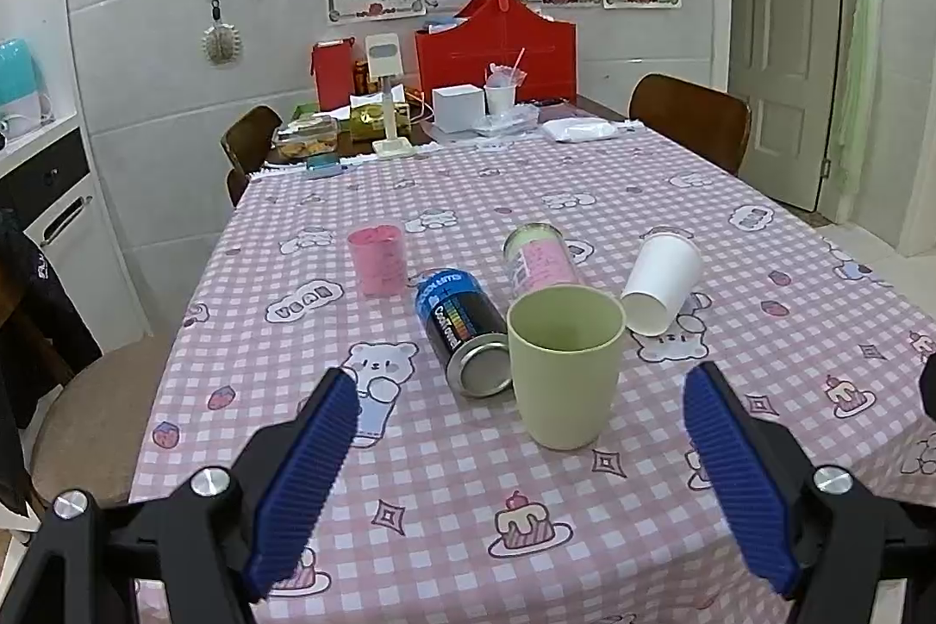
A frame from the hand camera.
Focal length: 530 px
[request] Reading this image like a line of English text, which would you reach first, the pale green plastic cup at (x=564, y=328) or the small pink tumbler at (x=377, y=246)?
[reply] The small pink tumbler
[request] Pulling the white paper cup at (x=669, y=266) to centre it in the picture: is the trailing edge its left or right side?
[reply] Right
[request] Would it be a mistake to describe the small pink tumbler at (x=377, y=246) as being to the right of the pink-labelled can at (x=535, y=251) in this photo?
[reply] Yes
